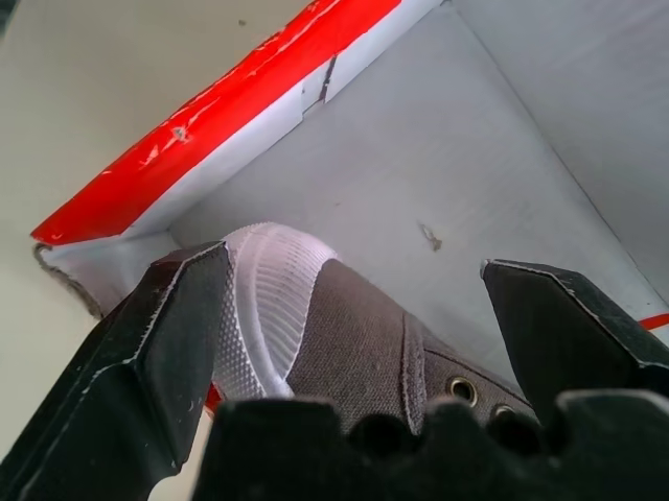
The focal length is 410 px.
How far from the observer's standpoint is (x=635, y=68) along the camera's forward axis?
12.1 cm

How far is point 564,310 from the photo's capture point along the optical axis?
72 millimetres

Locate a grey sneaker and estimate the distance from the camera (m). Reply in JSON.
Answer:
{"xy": [354, 354], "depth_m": 0.099}

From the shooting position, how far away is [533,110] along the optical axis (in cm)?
16.8

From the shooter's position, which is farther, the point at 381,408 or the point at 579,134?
the point at 579,134

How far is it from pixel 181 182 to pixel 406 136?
0.100m

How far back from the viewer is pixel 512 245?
0.575ft

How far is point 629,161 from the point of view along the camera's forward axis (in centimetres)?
15.0

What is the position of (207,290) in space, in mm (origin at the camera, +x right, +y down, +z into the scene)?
(-26, 9, 87)

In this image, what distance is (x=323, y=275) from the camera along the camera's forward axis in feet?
0.366

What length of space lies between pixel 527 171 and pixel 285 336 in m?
0.137

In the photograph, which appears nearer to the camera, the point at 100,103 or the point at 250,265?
the point at 250,265

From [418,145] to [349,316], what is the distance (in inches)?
3.50

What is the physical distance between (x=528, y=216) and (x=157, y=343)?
0.534ft

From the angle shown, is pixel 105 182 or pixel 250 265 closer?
pixel 105 182

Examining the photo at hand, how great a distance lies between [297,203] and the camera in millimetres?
156

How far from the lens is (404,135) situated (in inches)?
6.47

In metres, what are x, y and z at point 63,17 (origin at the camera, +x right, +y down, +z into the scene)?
(-0.092, -0.081, 0.141)
